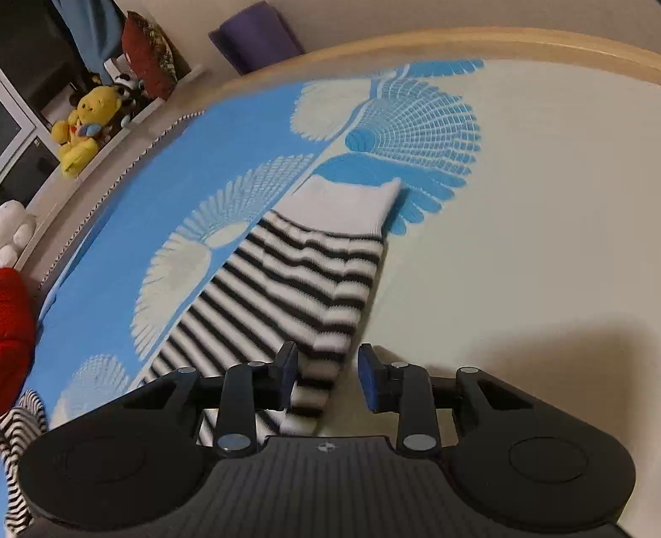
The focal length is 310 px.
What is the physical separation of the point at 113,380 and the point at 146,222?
0.29 m

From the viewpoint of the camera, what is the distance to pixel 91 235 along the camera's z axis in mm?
662

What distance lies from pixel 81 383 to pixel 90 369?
27 mm

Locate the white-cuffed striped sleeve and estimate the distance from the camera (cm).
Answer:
(297, 284), 20.5 cm

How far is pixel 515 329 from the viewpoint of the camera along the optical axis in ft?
0.43

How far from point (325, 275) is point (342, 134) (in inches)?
7.22

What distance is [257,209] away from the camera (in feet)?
0.98

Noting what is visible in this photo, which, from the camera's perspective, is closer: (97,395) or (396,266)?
(396,266)

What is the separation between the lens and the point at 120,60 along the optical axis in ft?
3.25

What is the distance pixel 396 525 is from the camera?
0.04 m

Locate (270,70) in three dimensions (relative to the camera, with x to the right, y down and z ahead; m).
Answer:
(-0.123, -0.413, 0.554)

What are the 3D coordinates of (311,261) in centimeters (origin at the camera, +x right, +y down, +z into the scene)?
(-1.3, -0.5, 21.0)

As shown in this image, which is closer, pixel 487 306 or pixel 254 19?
pixel 487 306

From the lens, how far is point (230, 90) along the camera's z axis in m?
0.69

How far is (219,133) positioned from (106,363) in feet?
1.47

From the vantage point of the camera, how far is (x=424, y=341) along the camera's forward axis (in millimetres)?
152

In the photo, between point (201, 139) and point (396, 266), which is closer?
point (396, 266)

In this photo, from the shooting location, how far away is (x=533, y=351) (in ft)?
0.40
